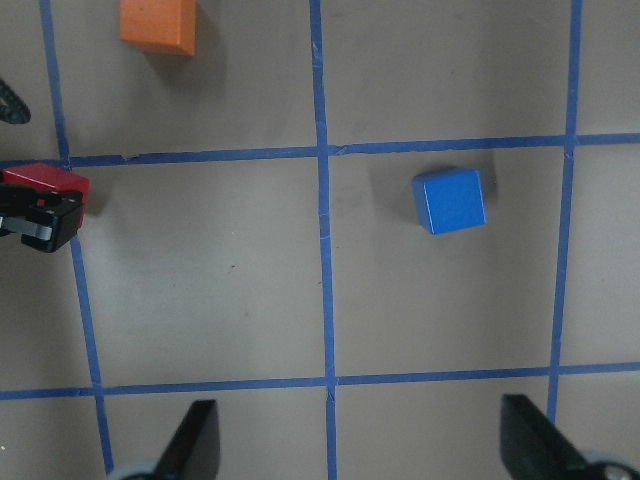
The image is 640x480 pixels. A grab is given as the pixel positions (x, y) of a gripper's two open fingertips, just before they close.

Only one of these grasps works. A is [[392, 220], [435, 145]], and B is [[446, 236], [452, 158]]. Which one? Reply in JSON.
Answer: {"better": "B", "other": "slips"}

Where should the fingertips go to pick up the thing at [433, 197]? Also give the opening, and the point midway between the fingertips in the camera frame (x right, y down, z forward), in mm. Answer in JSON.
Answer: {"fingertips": [[407, 206], [482, 191]], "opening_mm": 71, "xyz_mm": [115, -38, 435]}

